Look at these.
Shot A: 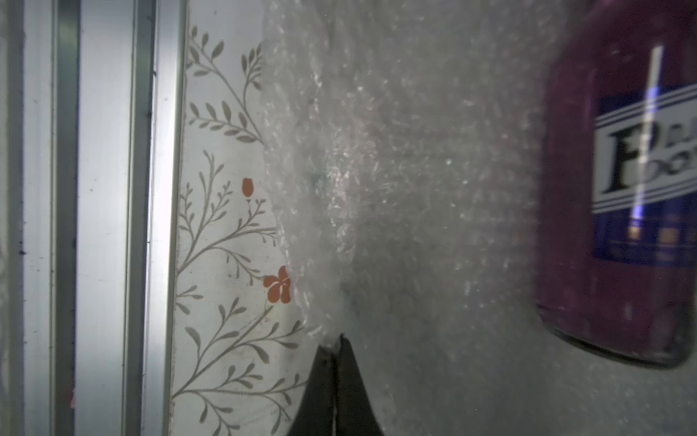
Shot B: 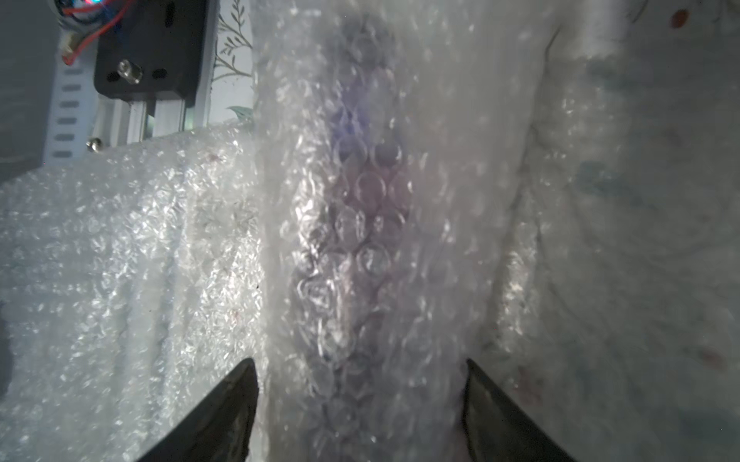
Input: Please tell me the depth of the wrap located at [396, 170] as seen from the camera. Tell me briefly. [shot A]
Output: 12.1 cm or so.
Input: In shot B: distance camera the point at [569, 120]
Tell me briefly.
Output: Close to 11.6 cm.
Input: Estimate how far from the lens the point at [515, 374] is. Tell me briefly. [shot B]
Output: Somewhere near 11.4 cm.
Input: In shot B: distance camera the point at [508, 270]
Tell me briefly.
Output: Its depth is about 11.7 cm.
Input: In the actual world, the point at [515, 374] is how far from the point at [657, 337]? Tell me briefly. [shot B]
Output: It comes to 5.6 cm.
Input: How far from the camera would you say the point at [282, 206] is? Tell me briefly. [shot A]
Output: It's 12.2 cm away.
